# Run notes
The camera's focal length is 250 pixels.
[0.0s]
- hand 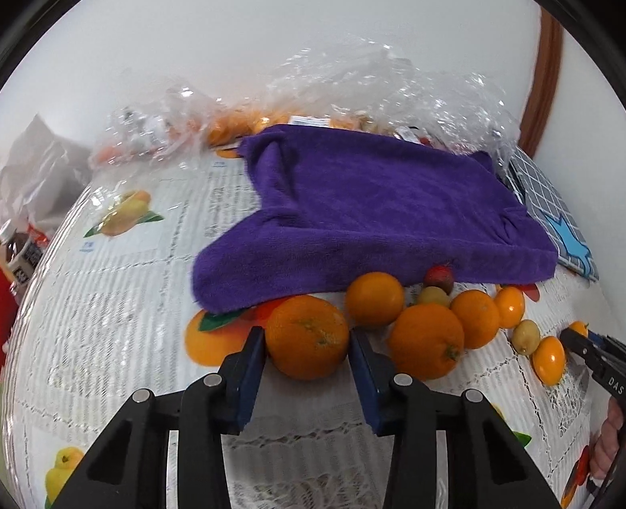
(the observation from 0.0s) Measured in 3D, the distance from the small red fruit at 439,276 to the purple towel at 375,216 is 8.4 centimeters.
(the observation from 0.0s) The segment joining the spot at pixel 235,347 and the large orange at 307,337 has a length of 4.8 centimeters.
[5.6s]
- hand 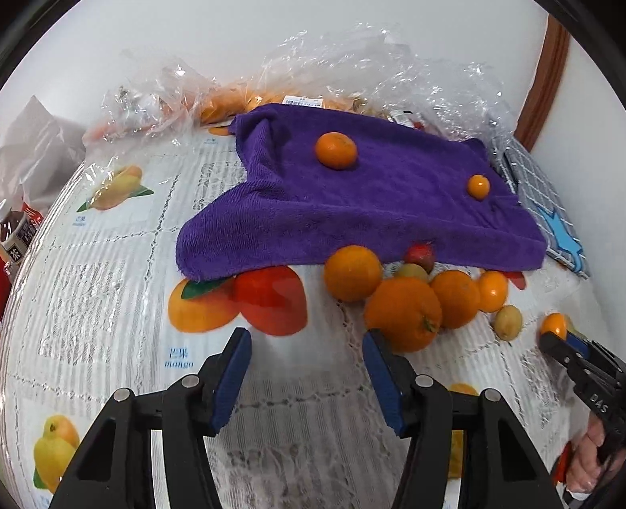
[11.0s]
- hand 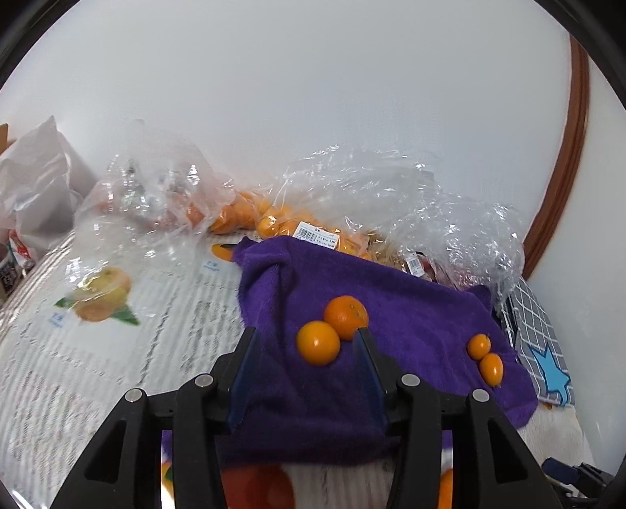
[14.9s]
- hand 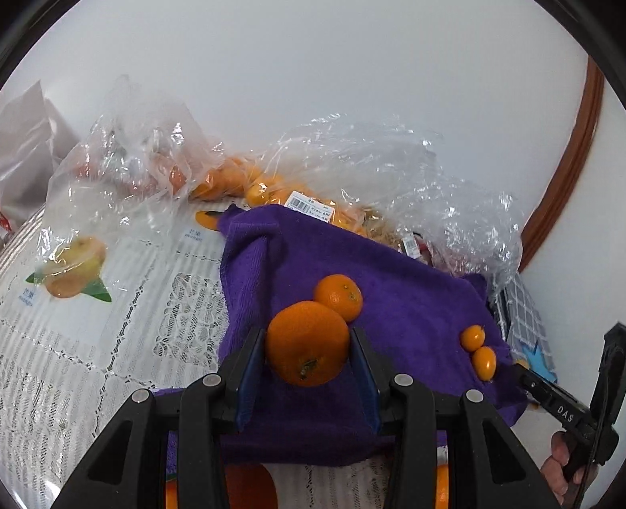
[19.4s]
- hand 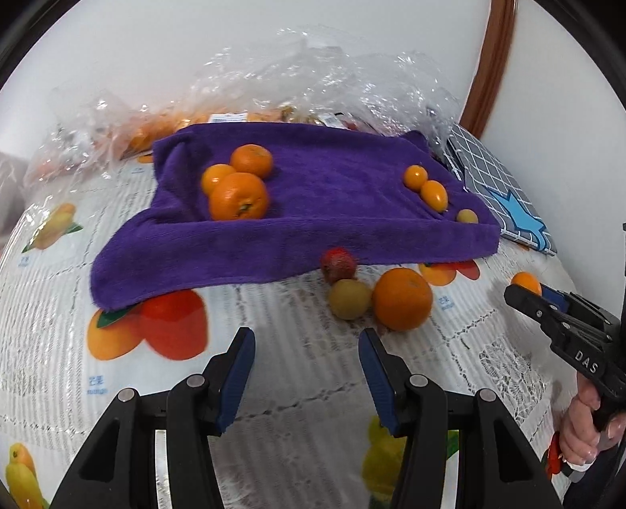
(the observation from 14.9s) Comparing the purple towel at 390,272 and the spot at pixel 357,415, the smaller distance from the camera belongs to the spot at pixel 357,415.
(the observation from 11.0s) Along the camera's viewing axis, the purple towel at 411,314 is 29.1 centimeters out.
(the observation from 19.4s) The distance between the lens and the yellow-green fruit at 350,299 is 13.7 centimeters.
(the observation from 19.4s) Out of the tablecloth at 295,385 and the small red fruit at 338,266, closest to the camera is the tablecloth.
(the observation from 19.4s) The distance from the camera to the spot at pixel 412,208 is 24.7 centimeters.
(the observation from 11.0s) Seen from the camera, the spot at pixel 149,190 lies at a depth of 21.6 centimeters.
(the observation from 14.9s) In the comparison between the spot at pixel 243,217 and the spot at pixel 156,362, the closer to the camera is the spot at pixel 156,362.
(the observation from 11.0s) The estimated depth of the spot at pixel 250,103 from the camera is 32.5 centimeters.
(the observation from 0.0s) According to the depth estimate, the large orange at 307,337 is 10.0 centimeters from the camera.
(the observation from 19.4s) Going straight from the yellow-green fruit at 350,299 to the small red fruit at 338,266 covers 2.4 centimeters.
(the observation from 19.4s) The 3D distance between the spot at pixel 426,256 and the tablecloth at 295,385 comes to 14.6 centimeters.
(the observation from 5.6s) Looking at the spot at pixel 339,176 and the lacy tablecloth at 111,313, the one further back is the spot at pixel 339,176.
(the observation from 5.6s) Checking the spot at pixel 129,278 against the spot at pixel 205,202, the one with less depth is the spot at pixel 129,278.
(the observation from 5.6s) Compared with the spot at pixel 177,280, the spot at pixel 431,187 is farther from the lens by 11.9 centimeters.
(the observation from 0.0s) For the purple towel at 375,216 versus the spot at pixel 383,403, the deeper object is the purple towel at 375,216.
